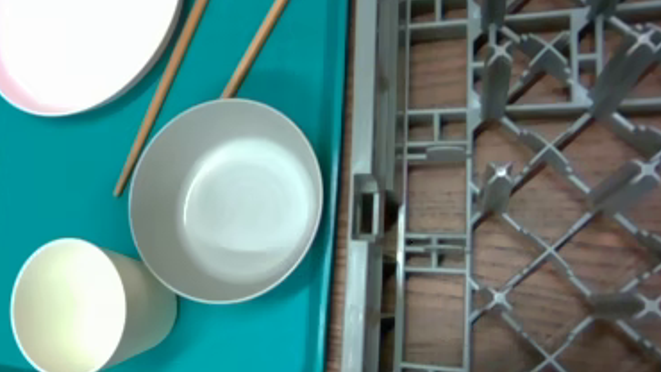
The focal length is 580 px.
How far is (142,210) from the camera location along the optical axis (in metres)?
0.342

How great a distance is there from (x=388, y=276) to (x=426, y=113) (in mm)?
95

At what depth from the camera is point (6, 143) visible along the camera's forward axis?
1.407 feet

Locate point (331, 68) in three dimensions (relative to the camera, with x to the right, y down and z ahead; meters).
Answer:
(-0.001, -0.074, 0.379)

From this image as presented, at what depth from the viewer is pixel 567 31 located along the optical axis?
0.349m

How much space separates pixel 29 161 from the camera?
1.377ft

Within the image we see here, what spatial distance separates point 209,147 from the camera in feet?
1.209

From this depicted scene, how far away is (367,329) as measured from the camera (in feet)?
0.816

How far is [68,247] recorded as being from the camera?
300mm

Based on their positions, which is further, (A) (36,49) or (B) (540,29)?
(A) (36,49)

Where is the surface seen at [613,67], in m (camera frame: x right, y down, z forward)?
(0.131, -0.055, 0.302)

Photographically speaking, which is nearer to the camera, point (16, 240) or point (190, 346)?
point (190, 346)

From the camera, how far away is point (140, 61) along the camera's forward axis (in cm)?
40.7

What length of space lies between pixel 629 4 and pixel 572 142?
75mm

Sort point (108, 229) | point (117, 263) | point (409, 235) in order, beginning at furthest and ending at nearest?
1. point (108, 229)
2. point (409, 235)
3. point (117, 263)

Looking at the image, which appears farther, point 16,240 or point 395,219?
point 16,240

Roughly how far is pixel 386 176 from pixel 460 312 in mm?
98

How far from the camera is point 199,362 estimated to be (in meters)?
0.361

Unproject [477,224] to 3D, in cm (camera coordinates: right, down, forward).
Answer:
(8.0, 2.2, 34.1)

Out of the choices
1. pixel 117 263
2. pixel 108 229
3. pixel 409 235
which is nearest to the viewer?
pixel 117 263

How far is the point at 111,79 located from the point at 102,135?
4.1 centimetres

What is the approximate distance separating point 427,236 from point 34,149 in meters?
0.299

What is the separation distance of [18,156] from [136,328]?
0.693 feet
